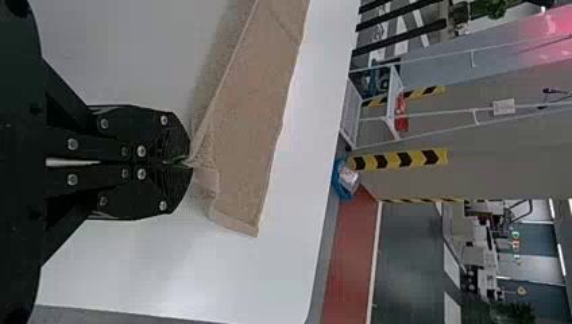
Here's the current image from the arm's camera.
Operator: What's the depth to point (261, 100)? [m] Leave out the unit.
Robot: 0.48
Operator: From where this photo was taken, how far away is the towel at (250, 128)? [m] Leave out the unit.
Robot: 0.45
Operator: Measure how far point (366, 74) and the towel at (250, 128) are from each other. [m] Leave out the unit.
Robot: 2.83
